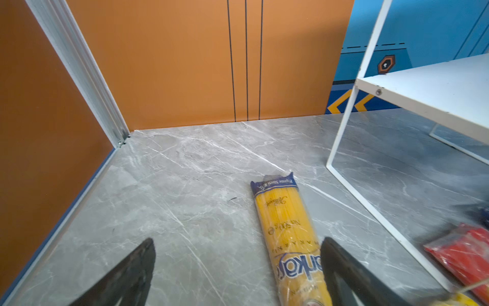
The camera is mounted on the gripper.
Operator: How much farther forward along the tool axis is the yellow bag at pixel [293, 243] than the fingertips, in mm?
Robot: 76 millimeters
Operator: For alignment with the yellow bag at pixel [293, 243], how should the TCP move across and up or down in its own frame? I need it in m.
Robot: right by 0.066 meters, then down by 0.102 meters
